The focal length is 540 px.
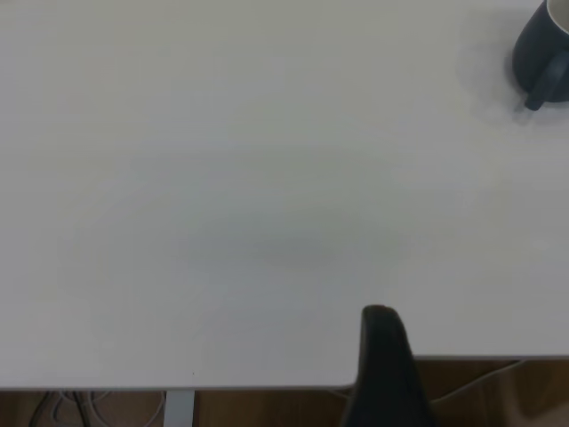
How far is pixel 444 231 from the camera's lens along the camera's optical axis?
20.23 inches

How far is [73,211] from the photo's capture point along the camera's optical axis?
518 millimetres

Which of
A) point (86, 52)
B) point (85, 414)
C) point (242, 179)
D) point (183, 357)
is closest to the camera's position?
point (183, 357)

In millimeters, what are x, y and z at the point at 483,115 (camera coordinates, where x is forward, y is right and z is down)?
(567, 199, -108)

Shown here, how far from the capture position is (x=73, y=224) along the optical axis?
0.51m

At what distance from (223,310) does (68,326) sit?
0.435 ft

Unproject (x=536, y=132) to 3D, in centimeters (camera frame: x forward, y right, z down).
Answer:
(55.9, 25.0, -8.9)

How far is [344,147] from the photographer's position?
0.55 meters

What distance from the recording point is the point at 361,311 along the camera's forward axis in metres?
0.48

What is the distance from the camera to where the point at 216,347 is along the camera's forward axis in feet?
1.53

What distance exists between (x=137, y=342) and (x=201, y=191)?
151 mm

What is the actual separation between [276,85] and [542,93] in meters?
0.26

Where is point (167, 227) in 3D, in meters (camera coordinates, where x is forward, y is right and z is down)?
(0.512, -0.116, 0.007)

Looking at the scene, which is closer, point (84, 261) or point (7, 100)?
point (84, 261)

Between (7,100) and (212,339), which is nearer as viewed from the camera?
(212,339)

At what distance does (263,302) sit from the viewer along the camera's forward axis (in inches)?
19.06

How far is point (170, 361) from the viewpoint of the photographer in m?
0.46

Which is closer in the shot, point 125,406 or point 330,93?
point 330,93

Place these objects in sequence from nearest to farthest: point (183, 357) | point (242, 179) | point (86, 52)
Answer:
point (183, 357), point (242, 179), point (86, 52)

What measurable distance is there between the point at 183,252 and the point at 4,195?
0.599 feet

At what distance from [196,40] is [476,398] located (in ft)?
3.47

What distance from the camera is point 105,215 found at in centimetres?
51.6

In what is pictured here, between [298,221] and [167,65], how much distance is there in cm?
23.0
